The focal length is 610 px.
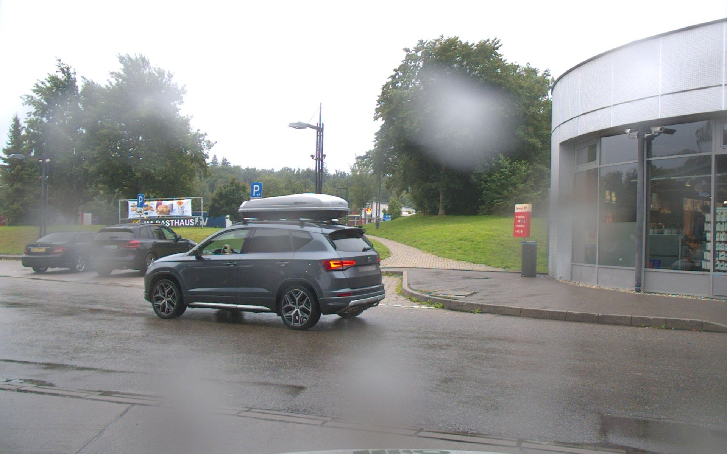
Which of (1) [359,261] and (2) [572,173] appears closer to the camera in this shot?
(1) [359,261]

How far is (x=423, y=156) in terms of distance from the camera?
45.4 meters

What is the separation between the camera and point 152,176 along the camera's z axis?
51303 mm

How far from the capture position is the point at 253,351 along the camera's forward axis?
7.54 m

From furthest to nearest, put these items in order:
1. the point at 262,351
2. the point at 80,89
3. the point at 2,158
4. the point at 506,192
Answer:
1. the point at 80,89
2. the point at 2,158
3. the point at 506,192
4. the point at 262,351

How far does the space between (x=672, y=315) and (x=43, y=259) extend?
19492 millimetres

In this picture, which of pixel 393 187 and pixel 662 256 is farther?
pixel 393 187

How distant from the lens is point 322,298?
9.03 m

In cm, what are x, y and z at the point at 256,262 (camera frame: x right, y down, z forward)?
(-176, 58, 947)

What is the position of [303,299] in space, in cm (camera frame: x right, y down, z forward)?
(-98, 109, 916)

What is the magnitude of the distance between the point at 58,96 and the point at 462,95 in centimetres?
3421

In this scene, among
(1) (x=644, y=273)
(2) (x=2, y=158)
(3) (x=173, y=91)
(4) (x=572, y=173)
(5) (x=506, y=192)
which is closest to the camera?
(1) (x=644, y=273)

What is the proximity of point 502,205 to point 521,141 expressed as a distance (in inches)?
174

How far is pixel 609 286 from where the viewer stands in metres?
15.0

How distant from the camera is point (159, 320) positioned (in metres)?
10.1

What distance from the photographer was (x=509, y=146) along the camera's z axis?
4401 centimetres

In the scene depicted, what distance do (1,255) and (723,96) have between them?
111 ft

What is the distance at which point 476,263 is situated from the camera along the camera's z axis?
21.5 metres

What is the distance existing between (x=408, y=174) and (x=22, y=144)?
29.9 metres

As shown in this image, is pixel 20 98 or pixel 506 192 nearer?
pixel 506 192

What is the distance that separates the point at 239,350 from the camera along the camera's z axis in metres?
7.62

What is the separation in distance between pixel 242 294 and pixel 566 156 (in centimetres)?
1089

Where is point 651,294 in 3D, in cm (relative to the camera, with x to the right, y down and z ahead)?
(615, 147, 1336)
